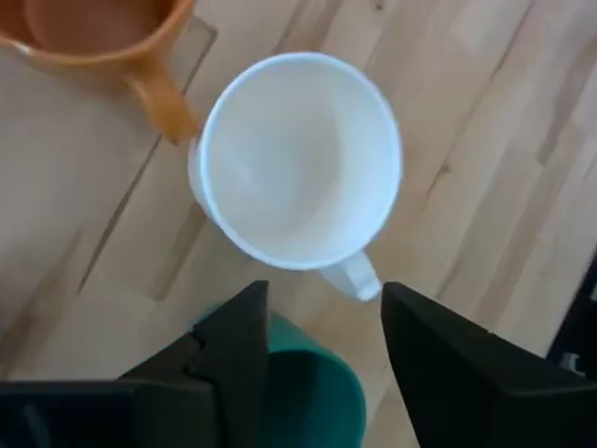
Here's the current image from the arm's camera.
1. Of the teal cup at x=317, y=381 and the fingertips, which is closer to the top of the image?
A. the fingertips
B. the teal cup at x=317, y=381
A
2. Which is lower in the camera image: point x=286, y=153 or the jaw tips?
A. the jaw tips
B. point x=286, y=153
A
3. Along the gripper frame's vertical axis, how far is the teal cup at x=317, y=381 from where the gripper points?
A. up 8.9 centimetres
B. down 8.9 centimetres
B
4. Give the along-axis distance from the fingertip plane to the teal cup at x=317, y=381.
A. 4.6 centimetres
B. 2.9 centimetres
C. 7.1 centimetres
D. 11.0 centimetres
C
